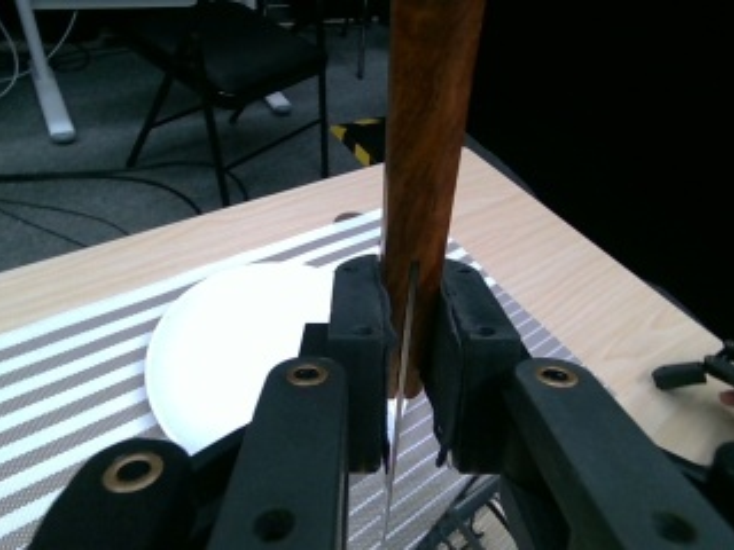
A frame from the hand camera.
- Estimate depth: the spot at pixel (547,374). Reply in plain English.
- In this image, the depth of the spot at pixel (547,374) is roughly 7.3 centimeters.
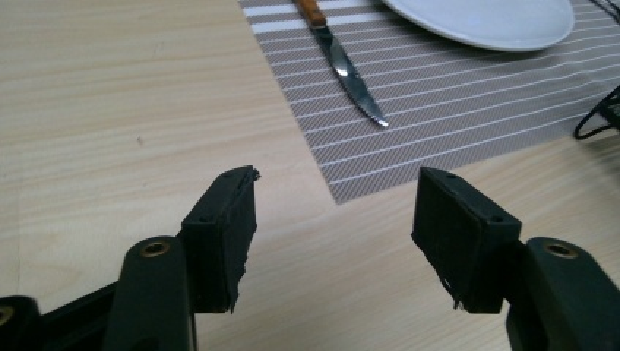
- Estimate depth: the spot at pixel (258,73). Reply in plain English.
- In this image, the depth of the spot at pixel (258,73) is roughly 21.7 centimeters.
